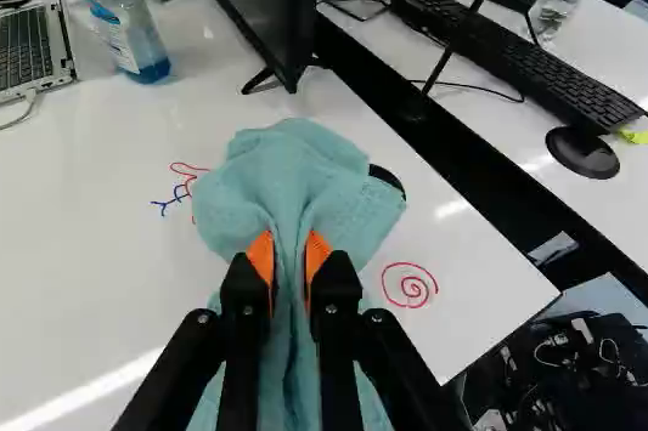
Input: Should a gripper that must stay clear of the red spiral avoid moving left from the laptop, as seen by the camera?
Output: No
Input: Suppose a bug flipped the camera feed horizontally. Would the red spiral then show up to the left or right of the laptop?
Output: Left
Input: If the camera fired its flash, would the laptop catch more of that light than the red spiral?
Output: No
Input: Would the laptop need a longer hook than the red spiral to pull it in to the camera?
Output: Yes
